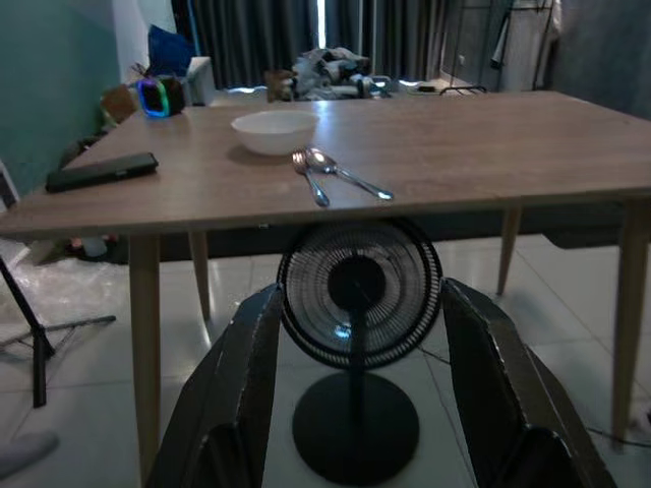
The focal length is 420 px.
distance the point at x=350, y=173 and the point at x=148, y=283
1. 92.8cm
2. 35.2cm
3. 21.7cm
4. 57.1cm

2. 35.2cm

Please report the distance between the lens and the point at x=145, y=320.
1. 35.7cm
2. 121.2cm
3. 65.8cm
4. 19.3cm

3. 65.8cm

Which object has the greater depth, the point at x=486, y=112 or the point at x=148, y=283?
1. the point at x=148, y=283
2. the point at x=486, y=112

2. the point at x=486, y=112

